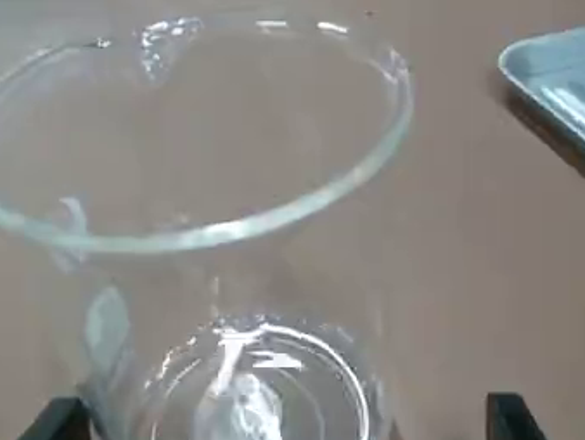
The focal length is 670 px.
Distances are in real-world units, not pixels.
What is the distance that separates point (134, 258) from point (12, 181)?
0.323ft

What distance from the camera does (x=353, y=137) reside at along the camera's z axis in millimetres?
277

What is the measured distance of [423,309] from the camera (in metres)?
0.20

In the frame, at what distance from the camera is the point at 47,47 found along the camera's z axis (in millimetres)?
378

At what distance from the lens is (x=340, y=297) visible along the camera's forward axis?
0.21 m

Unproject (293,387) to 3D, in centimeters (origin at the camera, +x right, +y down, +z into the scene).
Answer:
(0.1, 4.5, 18.5)

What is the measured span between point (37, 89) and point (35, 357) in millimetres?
171

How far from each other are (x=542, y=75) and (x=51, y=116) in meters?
0.23

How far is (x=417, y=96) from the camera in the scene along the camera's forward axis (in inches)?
11.87

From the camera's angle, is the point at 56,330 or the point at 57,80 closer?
the point at 56,330

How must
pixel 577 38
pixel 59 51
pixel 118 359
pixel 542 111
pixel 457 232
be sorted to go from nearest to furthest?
pixel 118 359
pixel 457 232
pixel 542 111
pixel 577 38
pixel 59 51

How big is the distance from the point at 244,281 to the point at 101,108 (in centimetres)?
14.5

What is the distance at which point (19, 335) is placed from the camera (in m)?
0.21

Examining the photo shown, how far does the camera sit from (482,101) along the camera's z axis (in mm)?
294

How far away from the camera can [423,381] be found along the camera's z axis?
18.5cm

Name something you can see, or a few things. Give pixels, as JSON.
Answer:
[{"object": "beaker", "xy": [192, 246]}]

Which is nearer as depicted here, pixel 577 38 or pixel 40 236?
pixel 40 236

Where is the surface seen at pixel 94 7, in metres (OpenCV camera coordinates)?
(-0.125, -0.135, 0.422)
